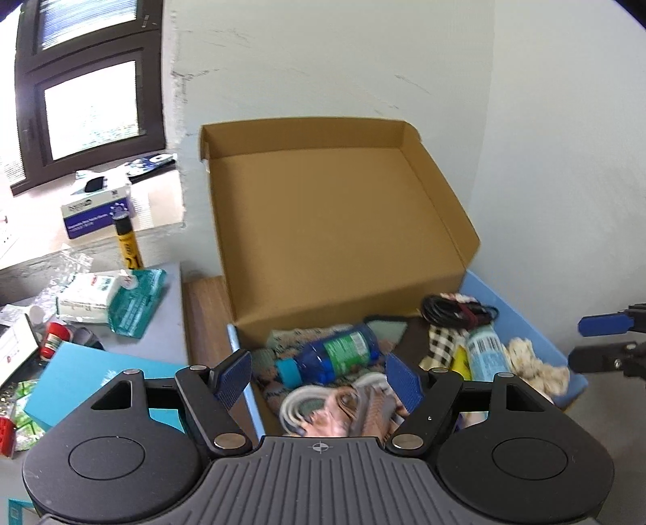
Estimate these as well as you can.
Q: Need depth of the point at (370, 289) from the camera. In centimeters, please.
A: 35.0
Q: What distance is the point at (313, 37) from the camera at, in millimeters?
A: 332
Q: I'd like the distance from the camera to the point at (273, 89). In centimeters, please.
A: 36.3
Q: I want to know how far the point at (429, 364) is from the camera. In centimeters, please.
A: 29.0
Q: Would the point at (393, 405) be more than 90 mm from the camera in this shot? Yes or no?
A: Yes.
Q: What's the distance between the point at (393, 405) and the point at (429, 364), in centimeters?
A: 10.0
